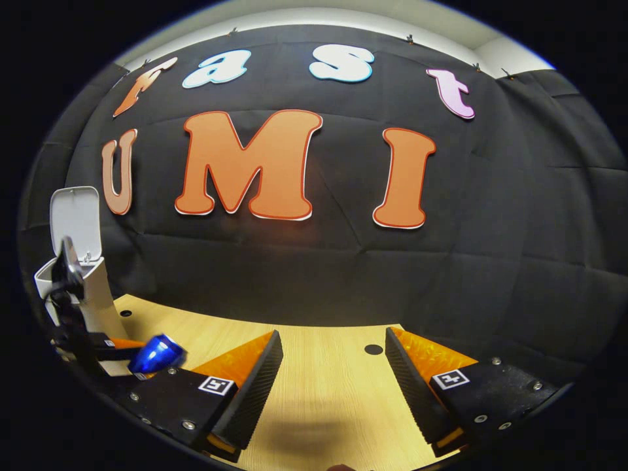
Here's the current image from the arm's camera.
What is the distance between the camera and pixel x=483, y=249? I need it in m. 0.503
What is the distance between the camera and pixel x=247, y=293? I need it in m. 0.529
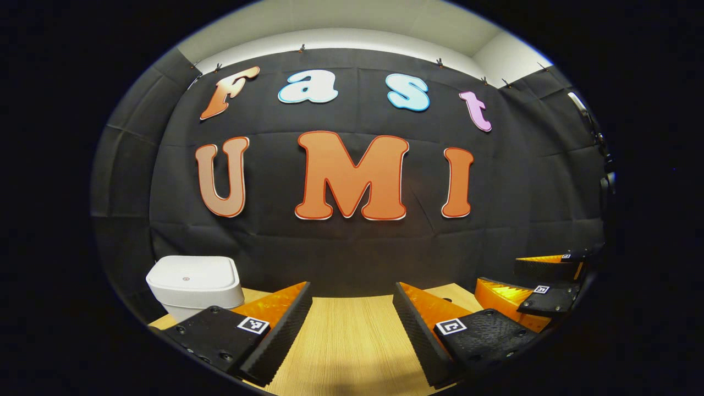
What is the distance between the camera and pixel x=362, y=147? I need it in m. 0.541
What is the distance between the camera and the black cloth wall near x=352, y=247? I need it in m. 0.572
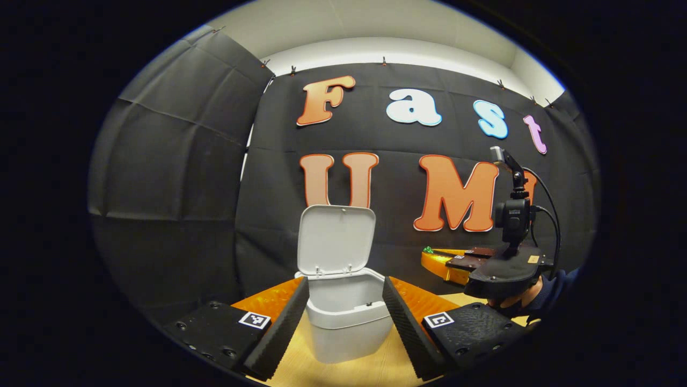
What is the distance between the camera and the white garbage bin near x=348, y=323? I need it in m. 0.248
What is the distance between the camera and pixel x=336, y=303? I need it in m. 0.456
